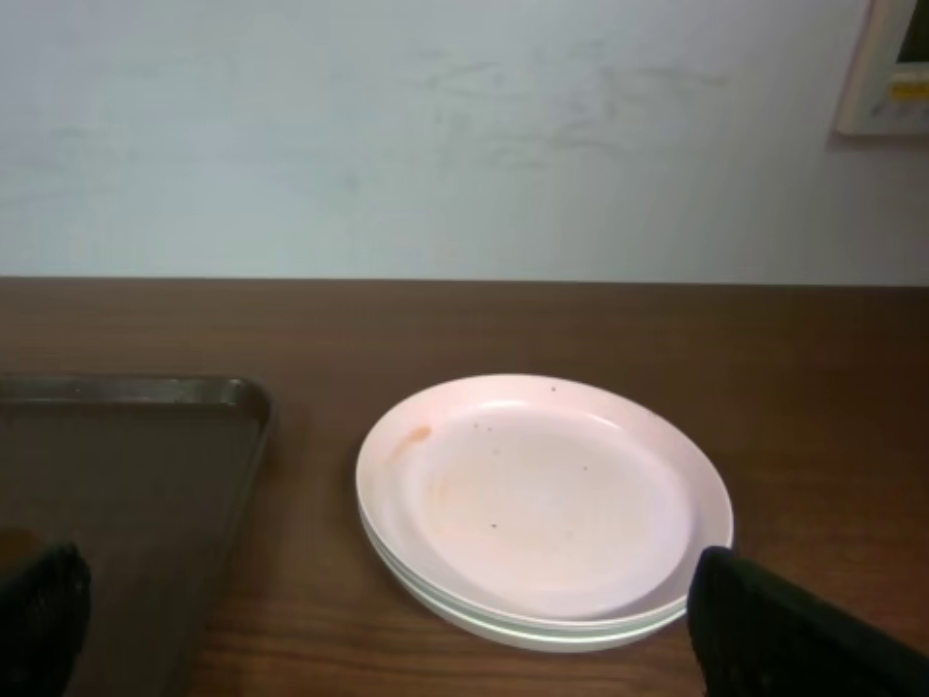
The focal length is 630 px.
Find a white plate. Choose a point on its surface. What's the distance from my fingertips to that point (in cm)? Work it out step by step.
Where the fingertips would meet: at (383, 576), depth ≈ 9.5 cm
White plate: at (548, 504), depth ≈ 31.8 cm
Ahead = object depth − fingertip depth = 31.8 − 9.5 = 22.3 cm
Right of the fingertips ≈ 8.3 cm
Down from the fingertips ≈ 4.5 cm
Straight-line distance = √(ahead² + right² + down²) = √(22.3² + 8.3² + 4.5²) = 24.2 cm
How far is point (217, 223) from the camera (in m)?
0.614
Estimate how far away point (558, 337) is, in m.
0.483
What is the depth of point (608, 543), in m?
0.295
